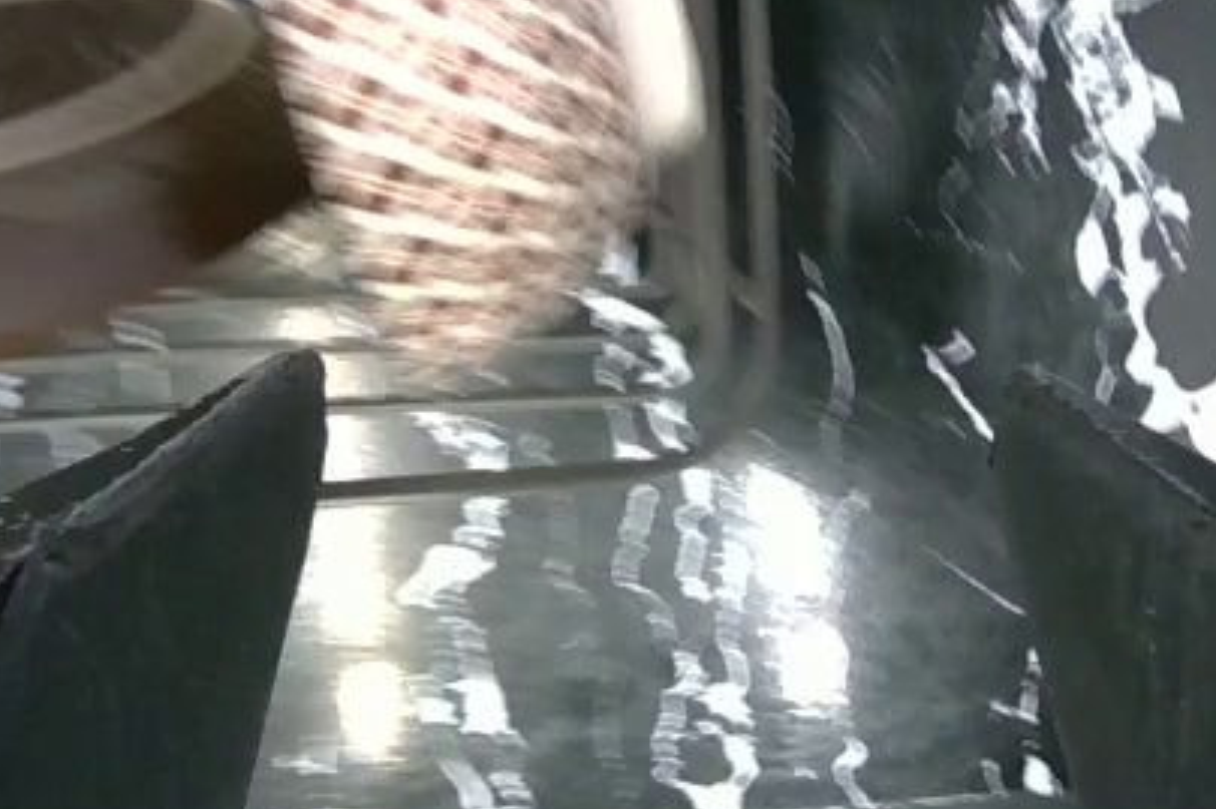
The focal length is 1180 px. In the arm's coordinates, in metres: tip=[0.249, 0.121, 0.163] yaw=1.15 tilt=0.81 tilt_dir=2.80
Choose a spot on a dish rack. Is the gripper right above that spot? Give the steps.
Dish rack: at (666, 347)
Spot straight below the gripper: (707, 280)
Offset right in the image ~ -0.011 m
Offset up in the image ~ -0.017 m
Image right, in the arm's axes = (cos(yaw), sin(yaw)) = (cos(1.15), sin(1.15)) = (0.408, 0.913)
Image up, in the arm's axes = (-sin(yaw), cos(yaw)) = (-0.913, 0.408)
Move = offset right * image right + offset up * image up = -0.011 * (0.408, 0.913) + (-0.017) * (-0.913, 0.408) = (0.011, -0.017) m
New position = tip + move = (0.249, 0.121) + (0.011, -0.017) = (0.260, 0.104) m
Distance to move = sqrt(0.011**2 + (-0.017)**2) = 0.02025 m
Lined up (within 0.02 m)? 0.02025 >= 0.02, so no
